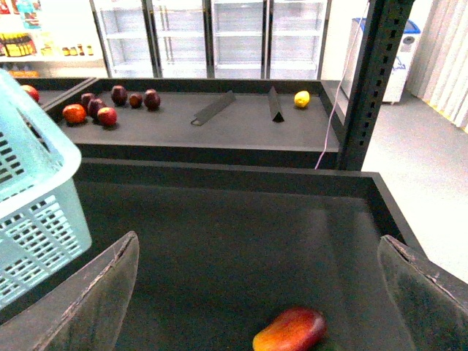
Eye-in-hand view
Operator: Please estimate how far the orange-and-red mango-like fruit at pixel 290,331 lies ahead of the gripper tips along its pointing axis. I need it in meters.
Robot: 0.188 meters
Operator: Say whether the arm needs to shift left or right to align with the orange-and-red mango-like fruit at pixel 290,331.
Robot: right
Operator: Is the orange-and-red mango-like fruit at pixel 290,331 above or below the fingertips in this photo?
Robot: below
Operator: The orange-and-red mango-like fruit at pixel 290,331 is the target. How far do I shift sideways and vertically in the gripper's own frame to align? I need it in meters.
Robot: 0.077 meters right / 0.349 meters down
